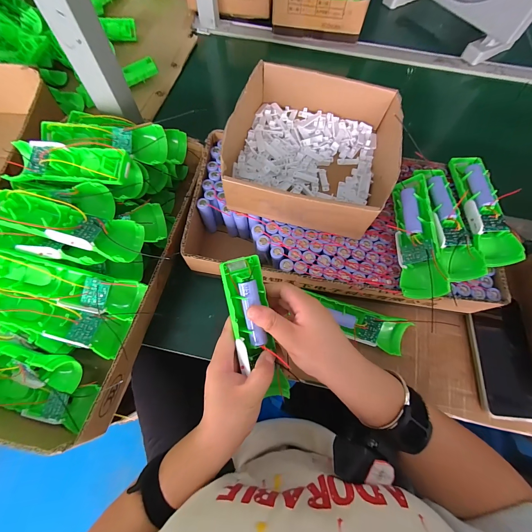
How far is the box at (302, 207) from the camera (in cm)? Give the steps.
Opposite edges: (223, 132), (399, 172)
Actual span ≈ 25.0 cm
Apparent span = √((399 − 223)² + (172 − 132)²) = 180 px
Focal length ≈ 270 px
Distance = focal length × actual span ÷ apparent span = 270 × 25.0 ÷ 180 = 37.5 cm
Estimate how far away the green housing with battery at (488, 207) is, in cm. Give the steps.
Opposite edges: (457, 157), (509, 265)
Actual span ≈ 16.2 cm
Apparent span = √((509 − 457)² + (265 − 157)²) = 120 px
Distance = focal length × actual span ÷ apparent span = 270 × 16.2 ÷ 120 = 36.5 cm
